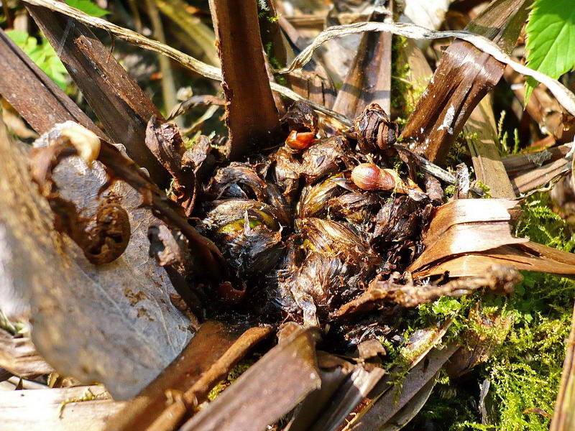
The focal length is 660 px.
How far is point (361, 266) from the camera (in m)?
0.214
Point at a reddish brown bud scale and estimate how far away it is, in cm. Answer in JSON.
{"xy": [372, 177], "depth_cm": 22.0}
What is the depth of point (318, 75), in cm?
26.3
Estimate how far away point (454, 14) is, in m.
0.300
